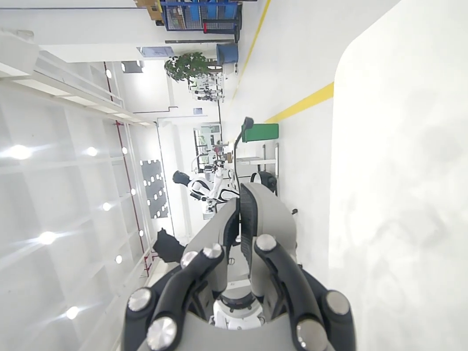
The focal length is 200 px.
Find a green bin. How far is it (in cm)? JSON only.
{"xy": [261, 132], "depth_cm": 250.1}
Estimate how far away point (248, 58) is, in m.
3.71
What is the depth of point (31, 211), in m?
3.76
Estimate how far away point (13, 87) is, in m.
3.74
